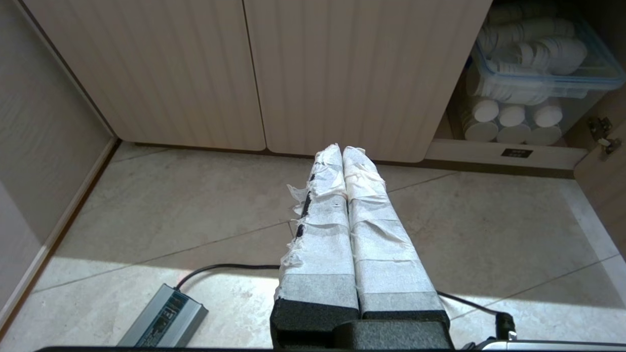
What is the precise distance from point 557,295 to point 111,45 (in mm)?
1111

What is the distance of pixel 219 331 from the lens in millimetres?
689

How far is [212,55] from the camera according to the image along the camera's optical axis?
0.683 meters

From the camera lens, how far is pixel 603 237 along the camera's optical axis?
0.821 meters

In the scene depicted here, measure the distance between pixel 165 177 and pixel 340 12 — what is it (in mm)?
646

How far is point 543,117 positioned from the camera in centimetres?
80.6

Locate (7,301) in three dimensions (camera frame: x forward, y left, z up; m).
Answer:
(0.695, 0.645, -0.264)

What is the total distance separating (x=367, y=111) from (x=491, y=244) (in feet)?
1.475

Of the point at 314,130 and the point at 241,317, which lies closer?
the point at 241,317

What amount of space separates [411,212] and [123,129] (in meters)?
0.808

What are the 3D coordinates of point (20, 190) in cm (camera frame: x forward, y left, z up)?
(70.4, 62.7, -3.2)

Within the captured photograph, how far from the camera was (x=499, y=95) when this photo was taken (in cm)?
76.3

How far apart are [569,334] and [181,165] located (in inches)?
40.38

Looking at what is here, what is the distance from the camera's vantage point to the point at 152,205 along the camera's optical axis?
0.873m

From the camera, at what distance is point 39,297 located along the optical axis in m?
0.726

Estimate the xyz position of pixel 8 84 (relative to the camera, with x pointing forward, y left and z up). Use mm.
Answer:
(667, 613, 183)

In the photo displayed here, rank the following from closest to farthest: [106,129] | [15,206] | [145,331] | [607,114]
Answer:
[145,331] → [15,206] → [607,114] → [106,129]

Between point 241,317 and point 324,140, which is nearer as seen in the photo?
point 241,317

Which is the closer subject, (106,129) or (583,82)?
(583,82)

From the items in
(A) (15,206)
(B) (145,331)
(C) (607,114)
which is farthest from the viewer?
(C) (607,114)

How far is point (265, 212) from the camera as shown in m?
0.864

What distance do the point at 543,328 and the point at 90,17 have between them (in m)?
1.116

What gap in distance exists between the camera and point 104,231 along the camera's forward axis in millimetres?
823
